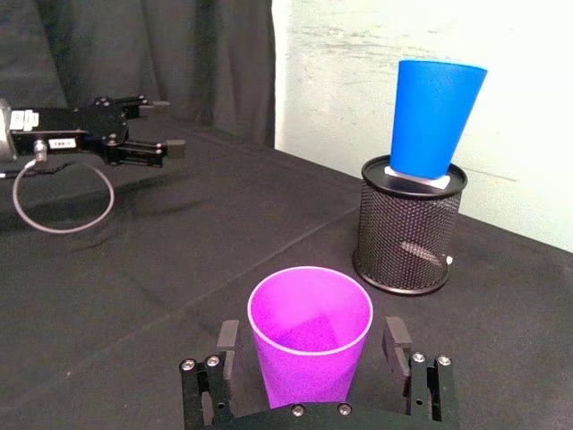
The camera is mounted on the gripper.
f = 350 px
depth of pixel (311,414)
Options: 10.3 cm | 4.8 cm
10.3 cm
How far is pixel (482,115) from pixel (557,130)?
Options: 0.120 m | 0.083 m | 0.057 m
0.120 m
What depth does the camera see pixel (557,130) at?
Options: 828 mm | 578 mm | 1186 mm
578 mm
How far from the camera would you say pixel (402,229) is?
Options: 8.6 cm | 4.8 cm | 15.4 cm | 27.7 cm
27.7 cm
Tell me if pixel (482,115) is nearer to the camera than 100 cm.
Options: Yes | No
Yes
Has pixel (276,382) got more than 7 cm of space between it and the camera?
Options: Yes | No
Yes
